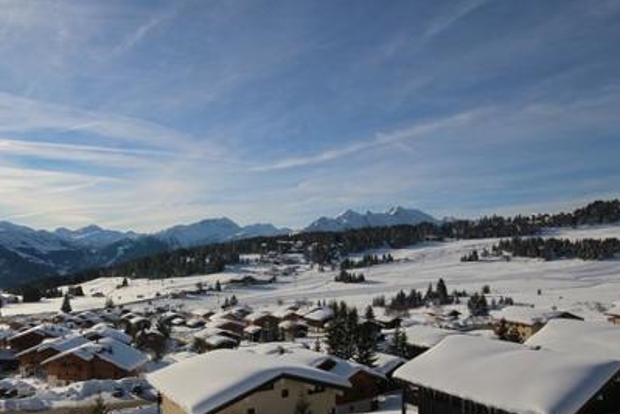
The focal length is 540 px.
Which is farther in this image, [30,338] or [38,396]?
[30,338]

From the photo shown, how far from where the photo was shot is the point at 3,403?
115 feet

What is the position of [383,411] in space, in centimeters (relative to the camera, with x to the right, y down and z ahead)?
(461, 1324, 3495)

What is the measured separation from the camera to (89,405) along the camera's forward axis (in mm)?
35943

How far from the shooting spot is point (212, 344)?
69.6m

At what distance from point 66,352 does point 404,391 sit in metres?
36.5

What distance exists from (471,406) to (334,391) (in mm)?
6150

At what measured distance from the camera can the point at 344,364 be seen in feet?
124

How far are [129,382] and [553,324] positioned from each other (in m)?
33.0

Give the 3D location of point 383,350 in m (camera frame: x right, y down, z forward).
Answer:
(8.30, 16.91, 63.76)

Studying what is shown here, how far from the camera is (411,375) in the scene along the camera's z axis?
2468 cm

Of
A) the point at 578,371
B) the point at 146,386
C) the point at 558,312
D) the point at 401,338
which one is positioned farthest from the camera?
the point at 558,312

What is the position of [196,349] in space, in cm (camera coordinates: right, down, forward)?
(-1497, 1883, 6888)

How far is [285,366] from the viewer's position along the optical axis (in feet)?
79.4

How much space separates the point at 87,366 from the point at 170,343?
86.8 feet

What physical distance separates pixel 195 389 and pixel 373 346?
31.3 m

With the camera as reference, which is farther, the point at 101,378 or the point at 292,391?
the point at 101,378

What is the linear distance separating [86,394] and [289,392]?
23.8m

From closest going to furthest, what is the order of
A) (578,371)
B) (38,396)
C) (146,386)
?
1. (578,371)
2. (38,396)
3. (146,386)

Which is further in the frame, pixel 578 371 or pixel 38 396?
pixel 38 396

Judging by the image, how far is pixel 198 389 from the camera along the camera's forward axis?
74.1ft

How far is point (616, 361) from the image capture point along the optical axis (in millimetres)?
22620

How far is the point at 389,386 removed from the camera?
43.3 meters
